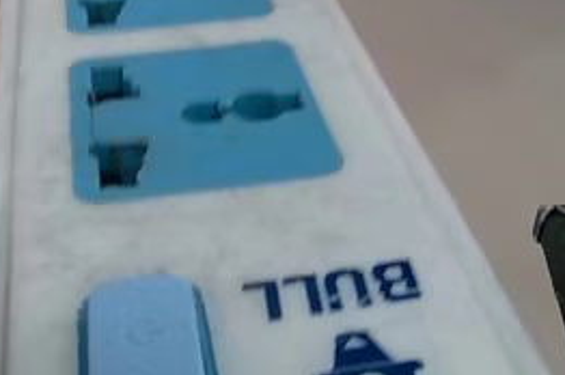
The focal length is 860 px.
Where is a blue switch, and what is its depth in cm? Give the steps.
Position in the image: (147, 373)
Opposite edges: (80, 373), (212, 354)
Apparent span = √((212 - 80)² + (373 - 354)²) = 133 px
Real span ≈ 1.3 cm
Distance = focal length × real span / apparent span = 860 × 1.3 / 133 = 8.4 cm
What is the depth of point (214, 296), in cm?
9.0
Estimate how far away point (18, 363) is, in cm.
8.4
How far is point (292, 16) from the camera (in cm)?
13.8
